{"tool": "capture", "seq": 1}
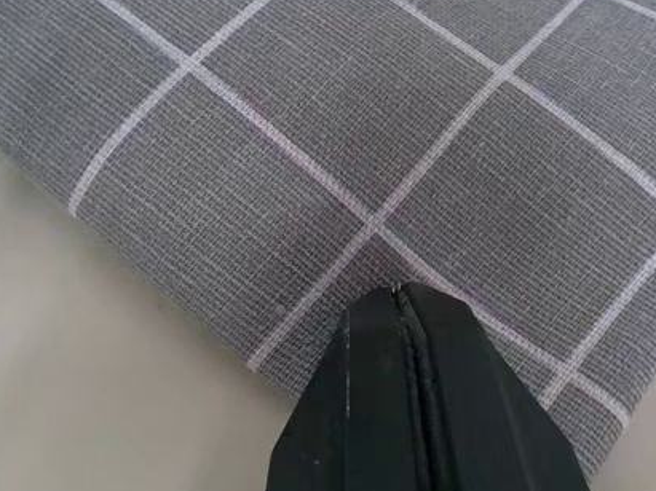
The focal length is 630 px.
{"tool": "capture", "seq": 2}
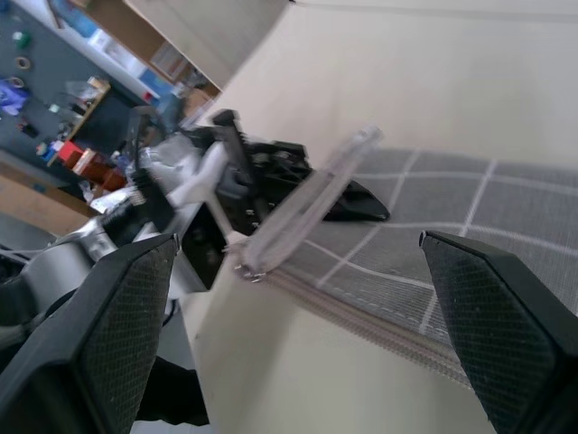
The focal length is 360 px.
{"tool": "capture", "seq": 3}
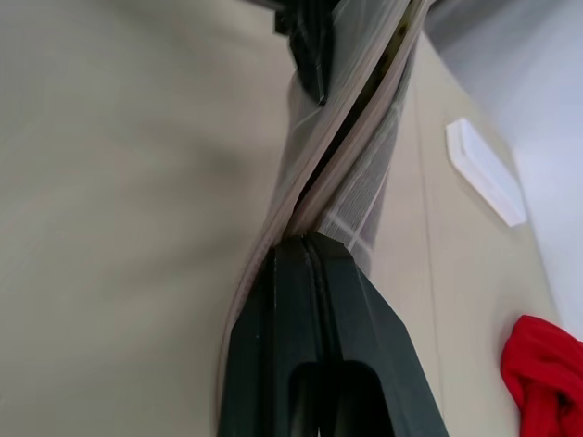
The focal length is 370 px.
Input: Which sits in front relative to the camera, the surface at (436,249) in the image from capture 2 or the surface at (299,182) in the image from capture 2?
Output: surface at (436,249) in the image from capture 2
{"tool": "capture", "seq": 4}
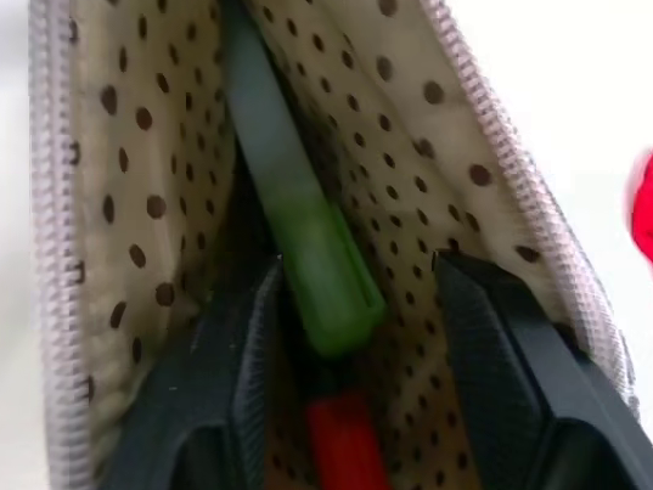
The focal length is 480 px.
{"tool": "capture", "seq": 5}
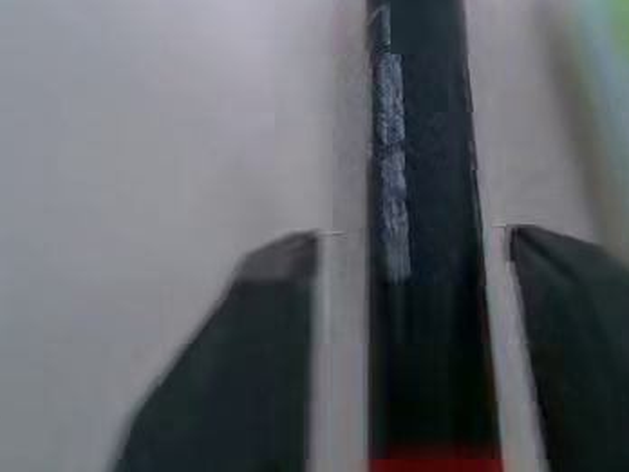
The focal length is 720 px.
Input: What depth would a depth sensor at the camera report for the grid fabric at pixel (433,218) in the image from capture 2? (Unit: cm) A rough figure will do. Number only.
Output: 20
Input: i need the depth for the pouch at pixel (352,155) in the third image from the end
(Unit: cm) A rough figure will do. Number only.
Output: 9
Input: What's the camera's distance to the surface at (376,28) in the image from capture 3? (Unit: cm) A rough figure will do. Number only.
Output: 9
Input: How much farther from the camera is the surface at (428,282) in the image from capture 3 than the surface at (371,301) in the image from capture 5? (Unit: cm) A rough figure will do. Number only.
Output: 25
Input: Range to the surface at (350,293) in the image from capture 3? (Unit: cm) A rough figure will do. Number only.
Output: 7
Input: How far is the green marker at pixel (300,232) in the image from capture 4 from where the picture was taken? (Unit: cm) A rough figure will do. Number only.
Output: 11
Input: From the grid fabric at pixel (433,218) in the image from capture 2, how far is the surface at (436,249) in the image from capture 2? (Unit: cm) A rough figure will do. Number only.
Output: 11
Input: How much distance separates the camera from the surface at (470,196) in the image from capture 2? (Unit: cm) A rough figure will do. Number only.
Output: 19
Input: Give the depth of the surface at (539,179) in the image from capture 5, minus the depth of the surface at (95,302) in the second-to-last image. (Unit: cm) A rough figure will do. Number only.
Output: 6
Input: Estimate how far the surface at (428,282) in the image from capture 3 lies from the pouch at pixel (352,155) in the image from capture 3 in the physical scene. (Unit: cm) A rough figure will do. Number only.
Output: 30
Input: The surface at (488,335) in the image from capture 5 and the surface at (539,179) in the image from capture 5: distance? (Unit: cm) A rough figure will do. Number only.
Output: 3
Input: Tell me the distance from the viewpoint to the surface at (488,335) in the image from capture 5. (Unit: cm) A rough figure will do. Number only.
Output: 11
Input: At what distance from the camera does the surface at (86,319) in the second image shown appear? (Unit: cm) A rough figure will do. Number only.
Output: 6
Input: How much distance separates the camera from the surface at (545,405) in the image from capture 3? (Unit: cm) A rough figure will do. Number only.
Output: 37
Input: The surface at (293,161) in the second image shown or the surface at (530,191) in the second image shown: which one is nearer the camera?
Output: surface at (530,191) in the second image shown
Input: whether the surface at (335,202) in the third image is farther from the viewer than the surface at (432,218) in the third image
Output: no
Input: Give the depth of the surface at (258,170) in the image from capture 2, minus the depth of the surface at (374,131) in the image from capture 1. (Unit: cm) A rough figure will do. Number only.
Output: 11
